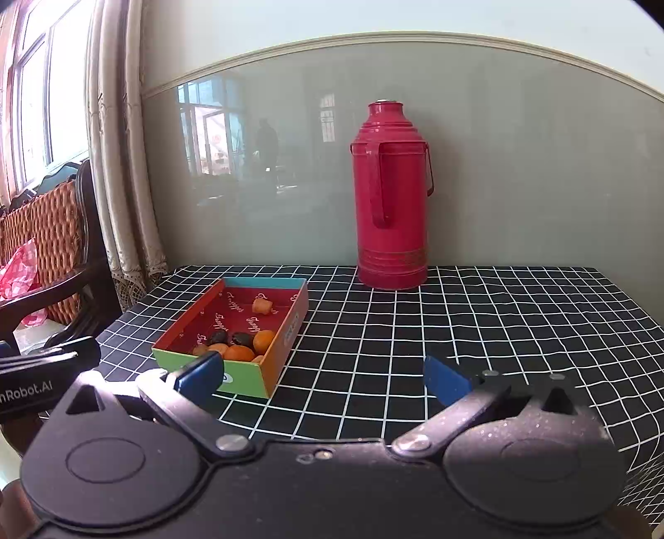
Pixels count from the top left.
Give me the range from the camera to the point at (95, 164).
612 millimeters
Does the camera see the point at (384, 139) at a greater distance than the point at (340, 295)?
nope
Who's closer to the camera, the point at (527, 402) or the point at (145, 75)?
the point at (527, 402)
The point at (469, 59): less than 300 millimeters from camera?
nope
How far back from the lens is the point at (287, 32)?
548 millimeters
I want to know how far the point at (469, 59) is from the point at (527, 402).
715 millimeters
